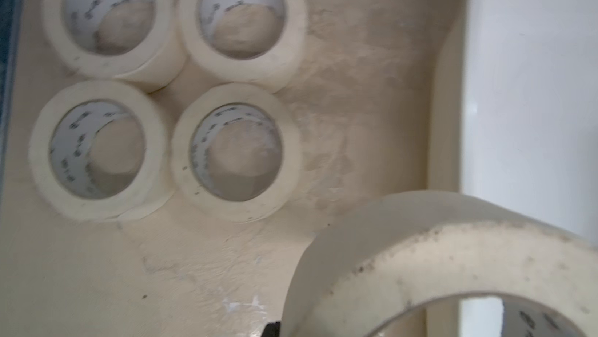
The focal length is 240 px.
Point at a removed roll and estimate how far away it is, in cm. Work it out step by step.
Location: (232, 103)
Endpoints: (236, 83), (236, 221)
Apparent span = 221 - 83 = 138 px
Actual span ≈ 11.2 cm
Distance from the camera = focal length · actual span / apparent span = 240 · 11.2 / 138 = 19.5 cm
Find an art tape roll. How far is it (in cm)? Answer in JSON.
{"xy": [77, 6], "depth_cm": 22.7}
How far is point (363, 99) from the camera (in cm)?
25.2
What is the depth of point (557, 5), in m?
0.237
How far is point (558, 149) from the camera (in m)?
0.250
